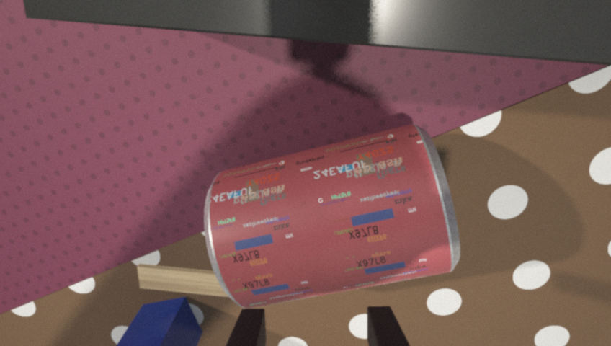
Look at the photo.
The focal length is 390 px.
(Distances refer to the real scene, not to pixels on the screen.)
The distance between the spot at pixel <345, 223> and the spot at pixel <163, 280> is 0.164 m.
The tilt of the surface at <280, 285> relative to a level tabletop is 16 degrees.
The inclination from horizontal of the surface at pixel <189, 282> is 0 degrees.
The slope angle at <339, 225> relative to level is 23 degrees.
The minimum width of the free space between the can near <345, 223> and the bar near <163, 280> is 0.037 m.
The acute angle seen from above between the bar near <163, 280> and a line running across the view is 4 degrees.
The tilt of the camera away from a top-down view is 23 degrees.
